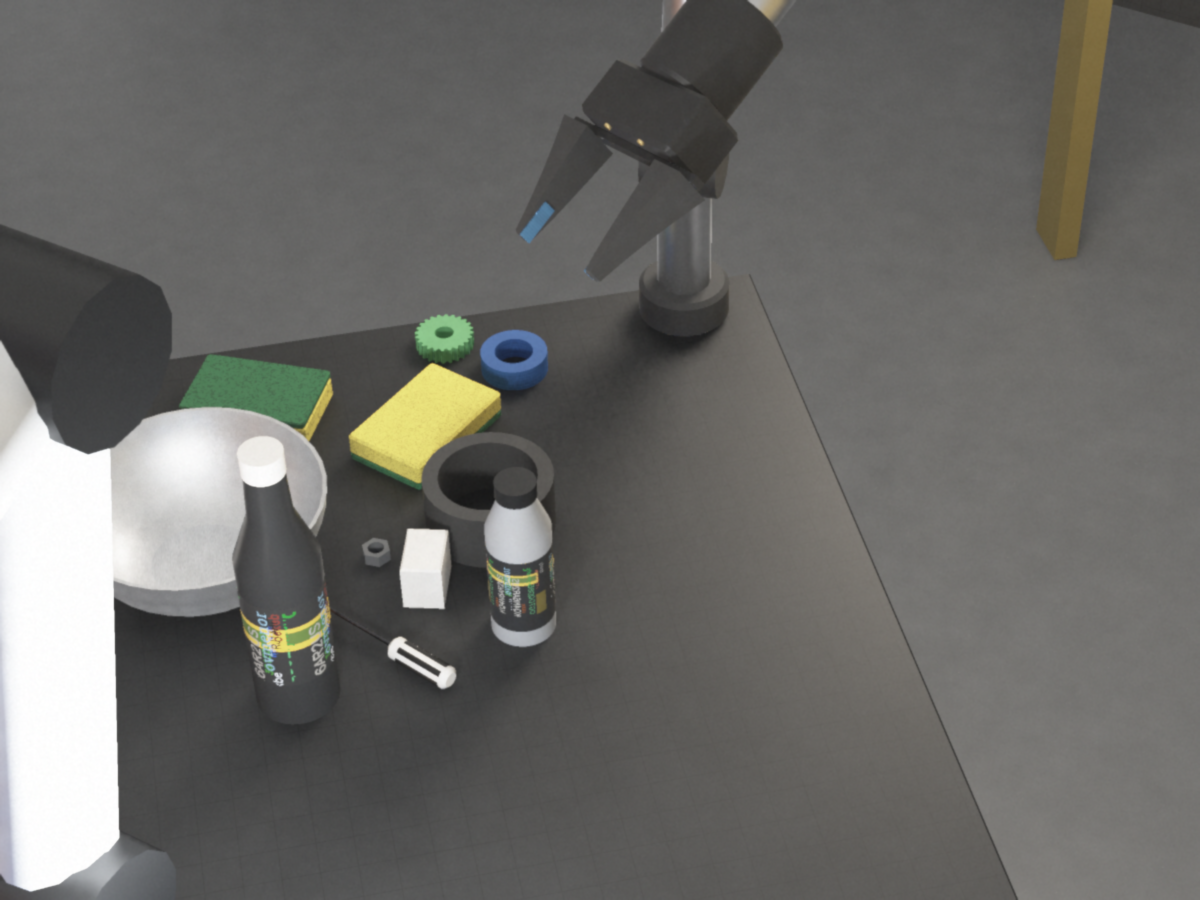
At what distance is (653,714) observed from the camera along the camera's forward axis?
65.13 inches

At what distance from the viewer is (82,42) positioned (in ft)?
13.43

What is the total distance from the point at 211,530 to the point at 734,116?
2227 mm

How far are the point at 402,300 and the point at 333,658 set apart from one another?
1.92m

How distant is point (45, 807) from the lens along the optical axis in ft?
4.19

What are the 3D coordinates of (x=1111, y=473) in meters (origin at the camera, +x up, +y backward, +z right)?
(-0.032, -3.205, 0.699)

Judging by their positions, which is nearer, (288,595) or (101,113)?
(288,595)

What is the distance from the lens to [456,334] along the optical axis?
195.7 cm

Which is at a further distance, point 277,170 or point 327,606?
point 277,170

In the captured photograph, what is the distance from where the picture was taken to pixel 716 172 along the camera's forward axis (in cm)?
186.3

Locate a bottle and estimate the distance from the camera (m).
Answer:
(520, 561), 1.649 m

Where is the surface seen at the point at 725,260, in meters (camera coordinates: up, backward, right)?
(0.289, -3.583, 0.192)

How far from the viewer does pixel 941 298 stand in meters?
3.50

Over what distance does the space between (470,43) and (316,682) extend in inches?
101.46

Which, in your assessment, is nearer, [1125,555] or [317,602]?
[317,602]

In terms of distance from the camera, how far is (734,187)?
3726 mm

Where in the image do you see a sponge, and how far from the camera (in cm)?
(423, 423), 185.6 cm

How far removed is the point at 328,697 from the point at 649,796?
240 mm

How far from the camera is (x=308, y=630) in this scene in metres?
1.60
